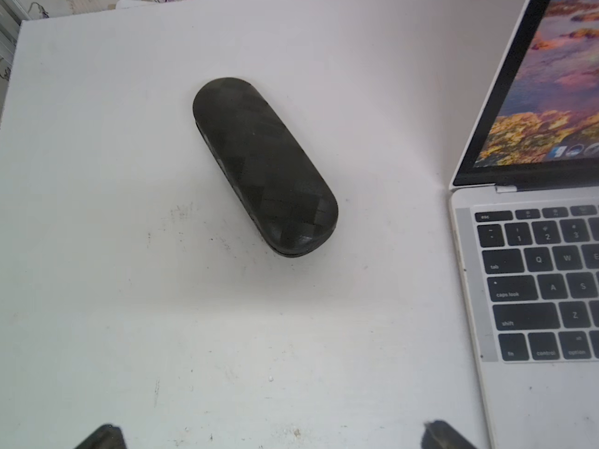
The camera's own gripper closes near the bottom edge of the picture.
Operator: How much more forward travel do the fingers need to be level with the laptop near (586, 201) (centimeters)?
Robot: around 15.8 centimeters
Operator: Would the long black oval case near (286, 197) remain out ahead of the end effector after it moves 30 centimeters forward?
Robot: no
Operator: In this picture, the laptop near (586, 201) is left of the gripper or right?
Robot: right
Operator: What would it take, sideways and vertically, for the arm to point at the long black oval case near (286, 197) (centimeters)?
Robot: 0.9 centimeters to the right, then 2.4 centimeters up
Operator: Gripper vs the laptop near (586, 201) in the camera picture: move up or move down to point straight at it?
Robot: up
